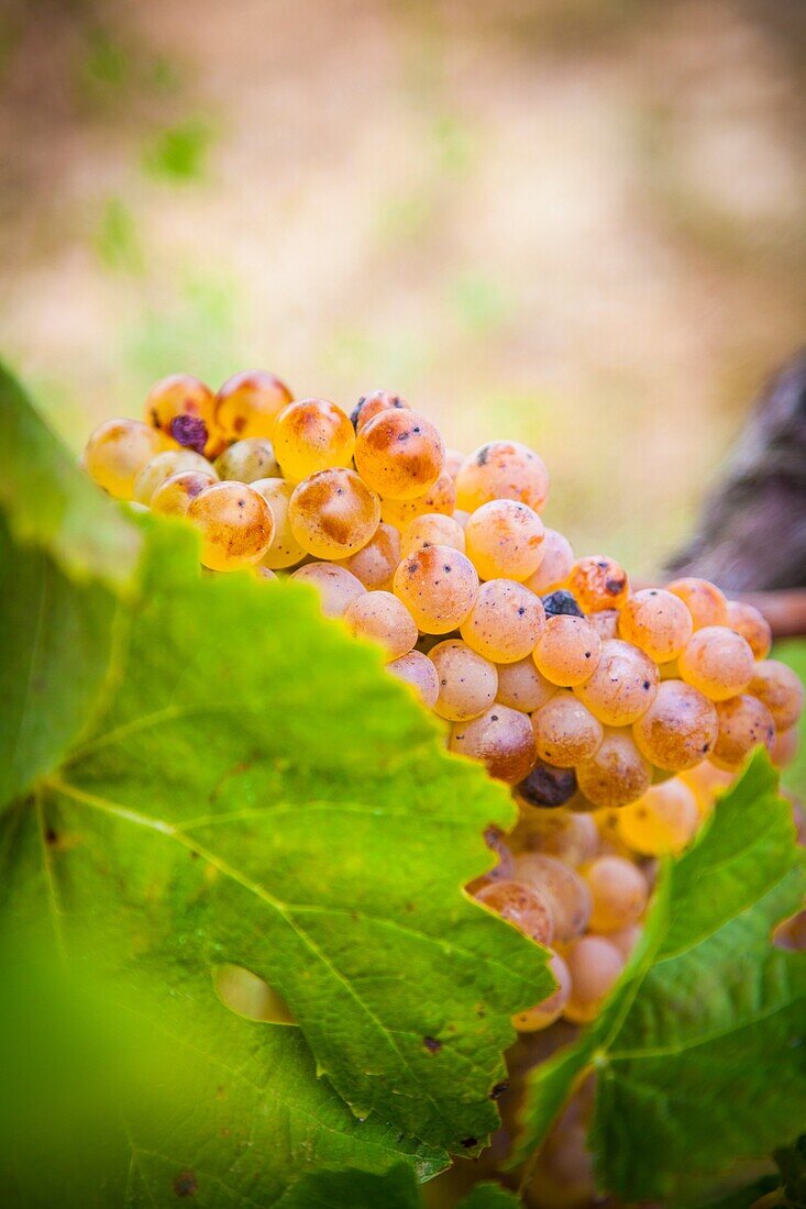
The single round grape seen at <333, 514> is roughly 0.014m across.
In the real scene, the grape cluster seen at <482, 639> and the single round grape seen at <333, 514> are separated by 0.030m, point to point.
In this image, the depth of the single round grape seen at <333, 514> is roughly 0.202m.
In camera coordinates, the grape cluster seen at <482, 639> has a depth of 0.208m.
